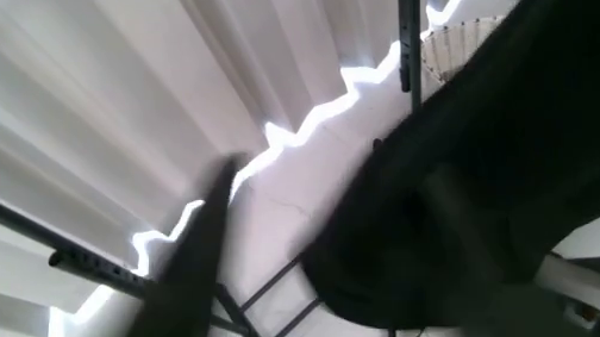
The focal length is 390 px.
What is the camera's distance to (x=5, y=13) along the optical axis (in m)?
0.712

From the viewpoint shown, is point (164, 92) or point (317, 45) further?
point (317, 45)

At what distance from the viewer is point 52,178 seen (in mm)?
986

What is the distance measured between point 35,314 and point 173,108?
2.622ft

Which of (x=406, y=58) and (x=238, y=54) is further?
(x=238, y=54)

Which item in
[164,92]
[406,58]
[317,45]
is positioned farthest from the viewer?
[317,45]

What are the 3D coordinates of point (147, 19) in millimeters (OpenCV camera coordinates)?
(-354, -345, 891)

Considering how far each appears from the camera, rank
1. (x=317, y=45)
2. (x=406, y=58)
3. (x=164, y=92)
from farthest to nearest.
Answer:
(x=317, y=45), (x=164, y=92), (x=406, y=58)

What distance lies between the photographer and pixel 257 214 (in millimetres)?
1295

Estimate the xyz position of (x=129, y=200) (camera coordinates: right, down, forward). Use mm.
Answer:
(-526, 101, 1179)

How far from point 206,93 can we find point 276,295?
629 mm

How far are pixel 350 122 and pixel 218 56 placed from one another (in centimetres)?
54.6

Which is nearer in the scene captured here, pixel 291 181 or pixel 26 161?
pixel 26 161

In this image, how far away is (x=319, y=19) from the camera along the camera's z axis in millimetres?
1198

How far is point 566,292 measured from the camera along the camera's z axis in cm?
75.8

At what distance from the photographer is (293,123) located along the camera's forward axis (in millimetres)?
1394

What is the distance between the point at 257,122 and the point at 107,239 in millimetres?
605

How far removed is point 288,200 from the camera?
1298 mm

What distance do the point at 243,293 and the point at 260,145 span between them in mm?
507

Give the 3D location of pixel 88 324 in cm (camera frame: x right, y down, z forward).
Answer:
(-67.8, 50.2, 121.3)

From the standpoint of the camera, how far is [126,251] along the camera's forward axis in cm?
125.7

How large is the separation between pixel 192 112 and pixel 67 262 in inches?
26.57

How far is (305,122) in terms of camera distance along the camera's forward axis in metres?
1.423
